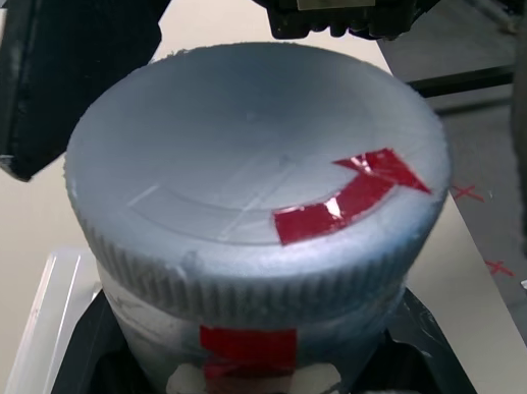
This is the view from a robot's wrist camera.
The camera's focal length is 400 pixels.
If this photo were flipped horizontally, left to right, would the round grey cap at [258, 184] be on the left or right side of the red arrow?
right
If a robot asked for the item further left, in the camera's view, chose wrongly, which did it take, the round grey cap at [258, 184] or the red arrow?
the red arrow
